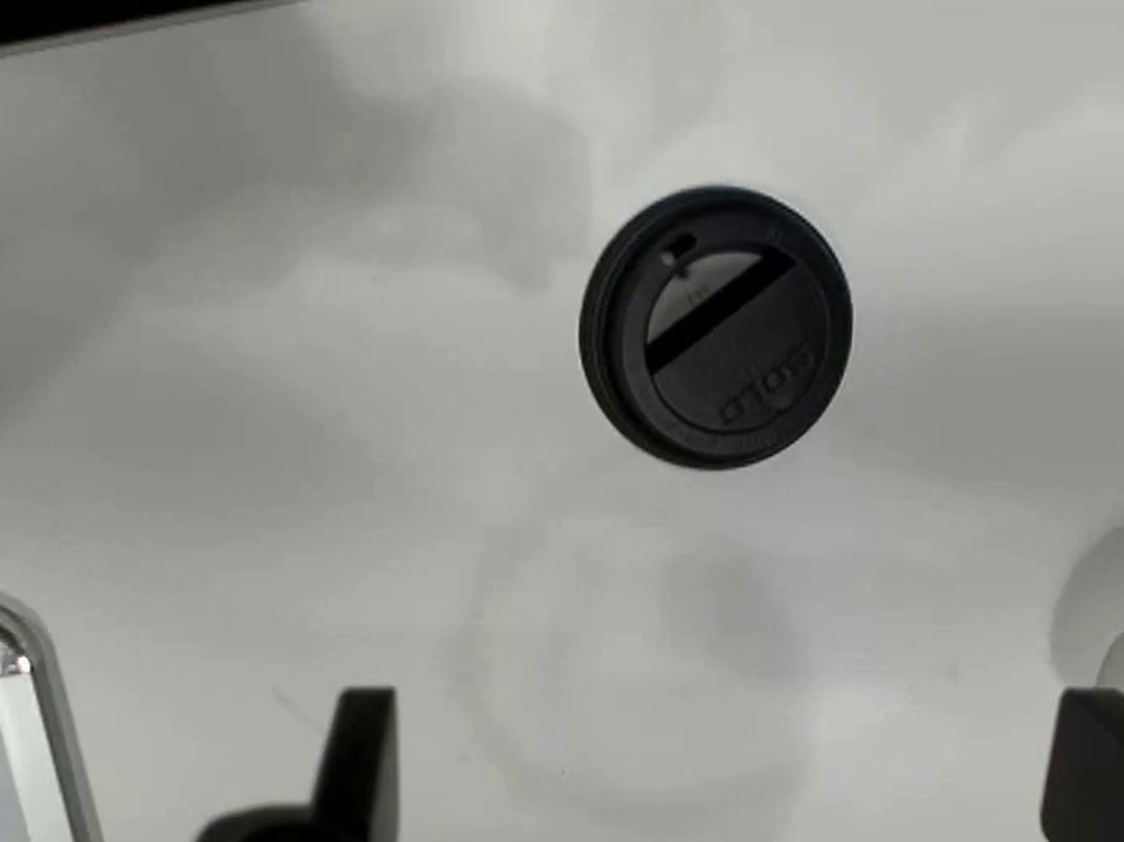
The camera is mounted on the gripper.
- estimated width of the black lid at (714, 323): 77mm
